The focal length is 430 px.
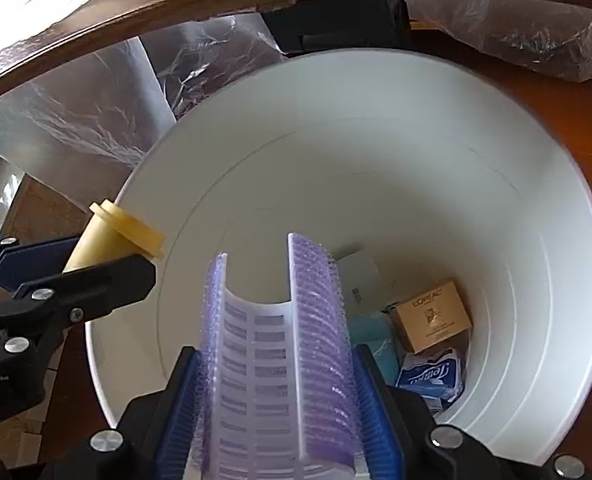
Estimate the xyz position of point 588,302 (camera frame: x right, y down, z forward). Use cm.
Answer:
(13.1, 2.6, 15.7)

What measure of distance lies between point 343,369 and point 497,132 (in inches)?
6.80

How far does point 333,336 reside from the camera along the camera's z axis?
11.5 cm

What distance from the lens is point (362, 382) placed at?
102 millimetres

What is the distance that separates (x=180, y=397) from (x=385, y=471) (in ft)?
0.159

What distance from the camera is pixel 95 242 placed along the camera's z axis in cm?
14.6

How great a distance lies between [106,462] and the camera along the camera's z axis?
6.5 centimetres

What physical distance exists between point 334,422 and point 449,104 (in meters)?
0.197

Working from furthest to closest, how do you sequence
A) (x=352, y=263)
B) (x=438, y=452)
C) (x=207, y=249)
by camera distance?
(x=352, y=263)
(x=207, y=249)
(x=438, y=452)

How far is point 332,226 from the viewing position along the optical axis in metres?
0.368

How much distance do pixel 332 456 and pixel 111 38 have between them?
0.198 m

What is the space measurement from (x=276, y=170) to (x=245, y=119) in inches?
1.91

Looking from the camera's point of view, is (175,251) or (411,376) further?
(411,376)

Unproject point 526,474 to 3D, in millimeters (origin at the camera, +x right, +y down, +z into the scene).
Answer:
(47, 47, 68)

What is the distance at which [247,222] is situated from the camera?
32.6cm

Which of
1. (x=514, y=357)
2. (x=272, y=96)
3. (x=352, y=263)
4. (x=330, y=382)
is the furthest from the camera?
(x=352, y=263)

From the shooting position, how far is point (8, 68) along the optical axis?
0.191 m

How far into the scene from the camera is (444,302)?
0.356 metres

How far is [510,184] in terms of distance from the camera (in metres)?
0.224

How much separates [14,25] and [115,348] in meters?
0.236

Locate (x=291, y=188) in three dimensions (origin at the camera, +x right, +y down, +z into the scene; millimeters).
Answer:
(-3, -39, 325)

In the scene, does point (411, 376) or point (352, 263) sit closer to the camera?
point (411, 376)

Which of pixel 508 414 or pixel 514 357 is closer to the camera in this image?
pixel 508 414
